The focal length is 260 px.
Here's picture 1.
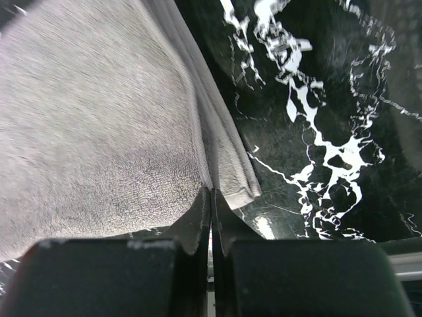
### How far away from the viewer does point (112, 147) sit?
about 215 mm

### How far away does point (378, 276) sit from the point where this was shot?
about 31 mm

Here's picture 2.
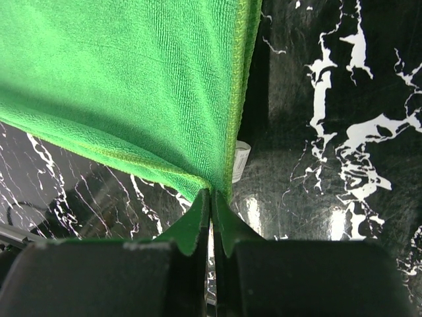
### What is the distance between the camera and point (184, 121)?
about 163 mm

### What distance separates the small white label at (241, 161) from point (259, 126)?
about 24 mm

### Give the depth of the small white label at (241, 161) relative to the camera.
about 162 mm

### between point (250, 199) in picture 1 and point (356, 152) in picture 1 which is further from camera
point (250, 199) in picture 1

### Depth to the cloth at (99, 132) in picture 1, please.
about 210 mm

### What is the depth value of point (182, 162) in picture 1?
about 209 mm

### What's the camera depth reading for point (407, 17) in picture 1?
about 139 mm

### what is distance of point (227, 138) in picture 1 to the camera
about 195 mm

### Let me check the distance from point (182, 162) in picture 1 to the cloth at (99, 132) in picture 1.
about 72 mm

